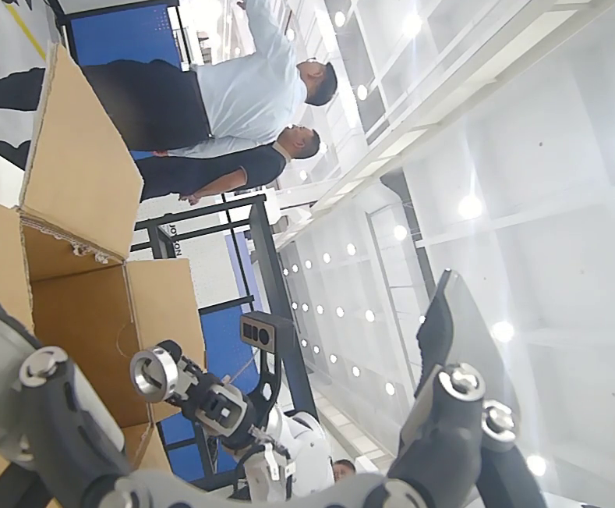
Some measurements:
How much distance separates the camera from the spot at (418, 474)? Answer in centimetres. 7.2 centimetres from the camera.
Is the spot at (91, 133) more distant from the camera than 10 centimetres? Yes.
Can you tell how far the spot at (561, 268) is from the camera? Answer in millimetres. It's roughly 4004 millimetres from the lens.
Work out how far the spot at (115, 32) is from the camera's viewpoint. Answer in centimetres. Maybe 311.2 centimetres.
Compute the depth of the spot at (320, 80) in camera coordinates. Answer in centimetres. I'd say 192.7 centimetres.
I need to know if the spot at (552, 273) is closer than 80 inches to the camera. No.
